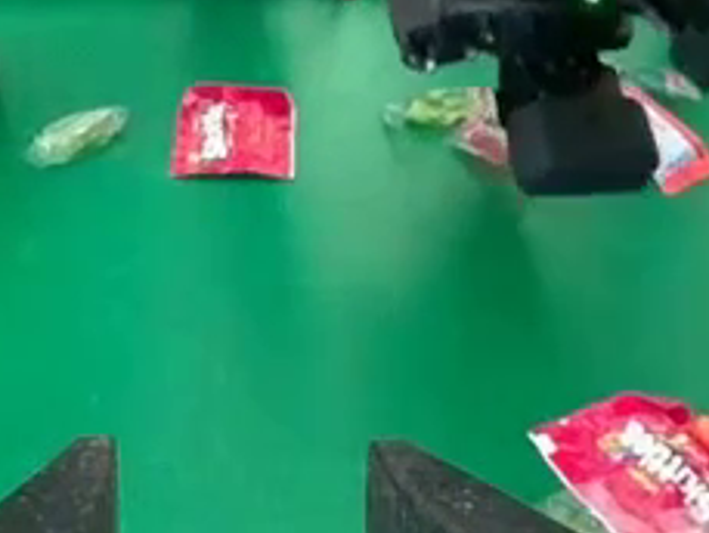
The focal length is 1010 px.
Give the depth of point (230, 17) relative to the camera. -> Depth: 28.6 inches.
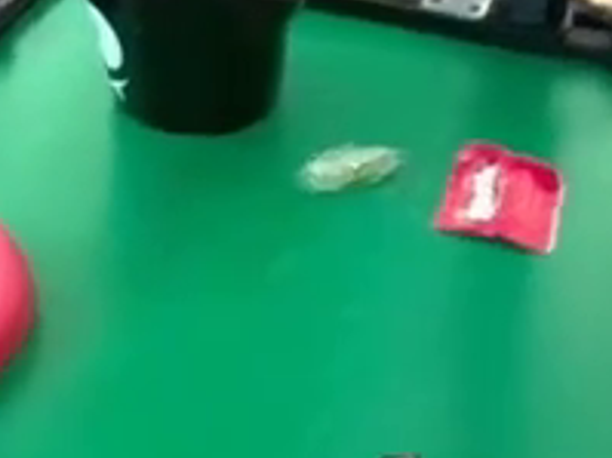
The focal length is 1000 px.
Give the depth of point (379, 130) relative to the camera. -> Depth: 26.9 inches.
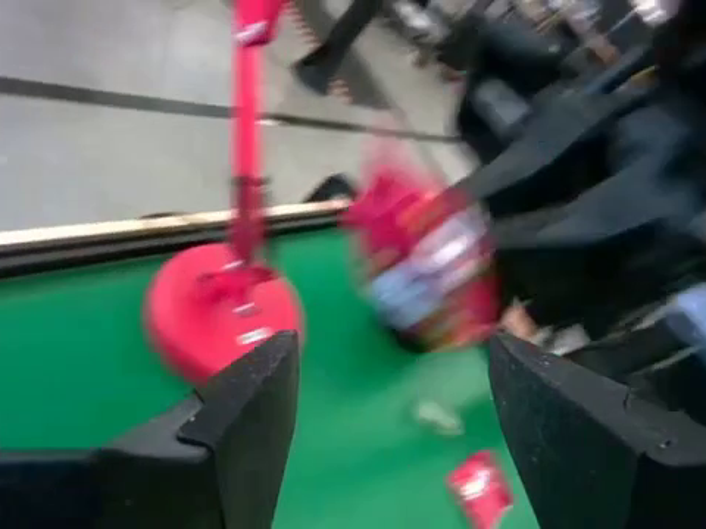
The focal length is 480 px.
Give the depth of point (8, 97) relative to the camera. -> Depth: 56.2 inches.
